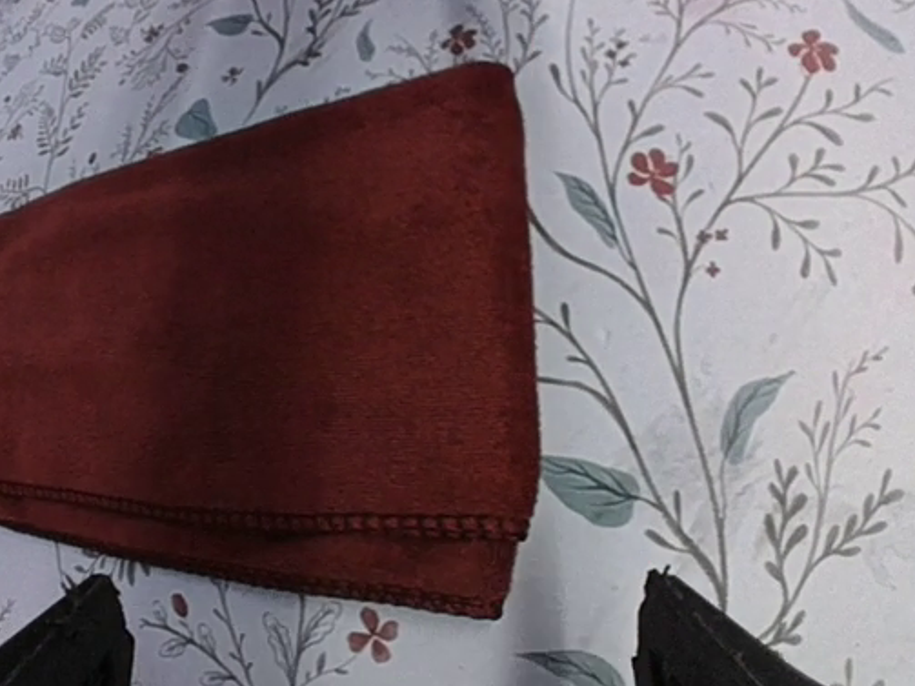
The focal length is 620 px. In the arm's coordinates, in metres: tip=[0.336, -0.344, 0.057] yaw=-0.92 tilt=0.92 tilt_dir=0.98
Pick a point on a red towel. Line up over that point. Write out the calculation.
Red towel: at (237, 357)
Where the gripper would land: (457, 599)
Error right in the picture ≈ -0.063 m
Error up in the picture ≈ 0.067 m
Picture right, in the arm's axes = (cos(yaw), sin(yaw)) = (cos(-0.92), sin(-0.92)) = (0.606, -0.796)
Picture up, in the arm's axes = (-sin(yaw), cos(yaw)) = (0.796, 0.606)
Move = error right × picture right + error up × picture up = -0.063 × (0.606, -0.796) + 0.067 × (0.796, 0.606) = (0.015, 0.091) m
Goal = tip + move = (0.336, -0.344) + (0.015, 0.091) = (0.351, -0.253) m
Length of the move = √(0.015² + 0.091²) = 0.092 m
Already lined up (within 0.02 m)? 0.092 ≥ 0.02, so no
